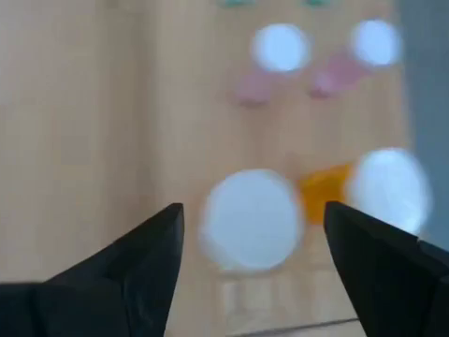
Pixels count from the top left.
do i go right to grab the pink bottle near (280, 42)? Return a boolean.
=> true
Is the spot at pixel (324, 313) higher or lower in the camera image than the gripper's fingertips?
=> lower
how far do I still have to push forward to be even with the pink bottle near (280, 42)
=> 2.8 in
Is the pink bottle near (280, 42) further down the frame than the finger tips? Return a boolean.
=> false
